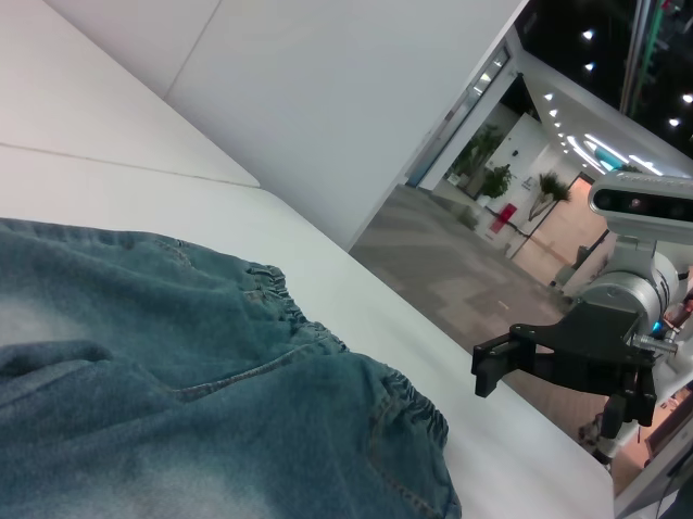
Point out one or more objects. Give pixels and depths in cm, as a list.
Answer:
- shorts (163, 358): 38.6 cm

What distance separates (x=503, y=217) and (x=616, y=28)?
5.588 feet

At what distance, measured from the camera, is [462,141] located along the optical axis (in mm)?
5869

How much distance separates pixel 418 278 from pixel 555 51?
2783 mm

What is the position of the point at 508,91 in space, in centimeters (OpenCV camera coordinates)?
(139.1, -144.1, 573.1)

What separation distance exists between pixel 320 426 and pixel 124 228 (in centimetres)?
24.9

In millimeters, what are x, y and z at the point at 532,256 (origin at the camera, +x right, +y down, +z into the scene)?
(1610, -23, 5760)

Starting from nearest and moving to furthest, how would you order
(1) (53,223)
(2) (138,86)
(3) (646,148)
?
(1) (53,223) → (2) (138,86) → (3) (646,148)

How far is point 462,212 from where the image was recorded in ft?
19.521

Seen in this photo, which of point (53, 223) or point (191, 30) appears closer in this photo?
point (53, 223)

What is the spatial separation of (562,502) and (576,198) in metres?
5.365

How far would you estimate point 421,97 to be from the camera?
3.030 ft

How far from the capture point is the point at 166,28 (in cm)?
105.0

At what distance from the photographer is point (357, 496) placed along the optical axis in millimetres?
382

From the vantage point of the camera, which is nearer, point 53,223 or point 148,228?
point 53,223

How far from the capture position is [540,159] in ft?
18.689

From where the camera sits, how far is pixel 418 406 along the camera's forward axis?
0.478 metres

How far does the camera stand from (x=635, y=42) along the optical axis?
464.1 cm
